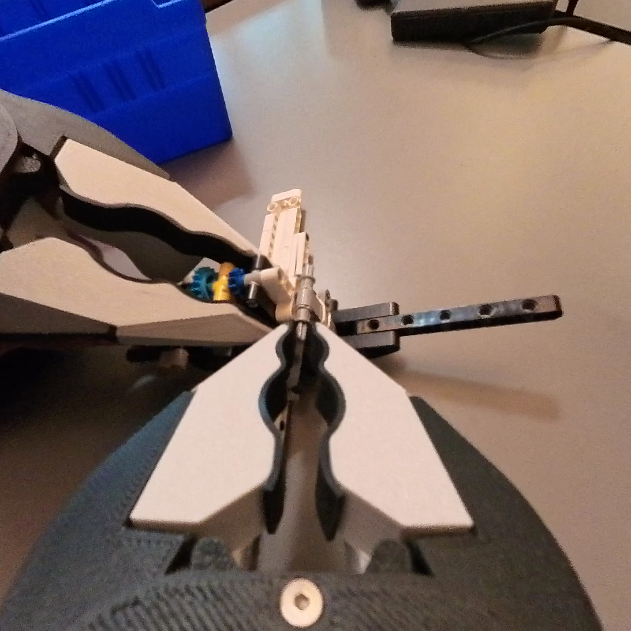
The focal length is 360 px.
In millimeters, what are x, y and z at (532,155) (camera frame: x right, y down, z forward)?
(145, -103, 261)

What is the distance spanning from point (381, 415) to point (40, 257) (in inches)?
4.86

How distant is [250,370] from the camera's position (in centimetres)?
10.1

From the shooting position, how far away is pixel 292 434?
0.561ft

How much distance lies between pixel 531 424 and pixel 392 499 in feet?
0.420

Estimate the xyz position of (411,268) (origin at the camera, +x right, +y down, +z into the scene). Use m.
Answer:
(0.057, -0.025, 0.220)

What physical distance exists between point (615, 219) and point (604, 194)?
21 millimetres

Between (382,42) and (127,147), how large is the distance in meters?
0.325

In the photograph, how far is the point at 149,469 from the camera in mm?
69

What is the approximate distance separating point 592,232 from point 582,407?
0.111 m

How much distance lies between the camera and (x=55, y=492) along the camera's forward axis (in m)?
0.168

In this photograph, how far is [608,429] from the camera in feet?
0.511

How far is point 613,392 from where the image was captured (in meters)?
0.164

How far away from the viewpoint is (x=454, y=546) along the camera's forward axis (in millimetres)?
57

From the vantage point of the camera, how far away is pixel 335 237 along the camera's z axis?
24.4 centimetres

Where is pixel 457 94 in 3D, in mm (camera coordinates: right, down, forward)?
(112, -171, 313)

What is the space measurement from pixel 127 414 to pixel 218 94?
246 millimetres

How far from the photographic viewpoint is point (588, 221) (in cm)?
22.2
